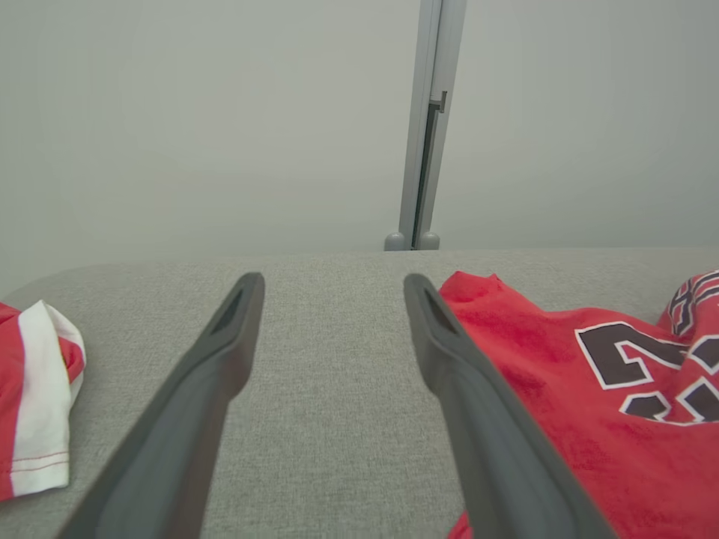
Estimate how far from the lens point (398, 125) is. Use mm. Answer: 625 mm
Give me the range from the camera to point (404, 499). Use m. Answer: 0.187 m
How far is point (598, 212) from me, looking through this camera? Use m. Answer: 0.741 m
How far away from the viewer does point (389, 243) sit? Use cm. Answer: 74.6 cm
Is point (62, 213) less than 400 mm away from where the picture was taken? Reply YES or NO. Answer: NO
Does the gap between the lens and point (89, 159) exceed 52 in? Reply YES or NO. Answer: NO
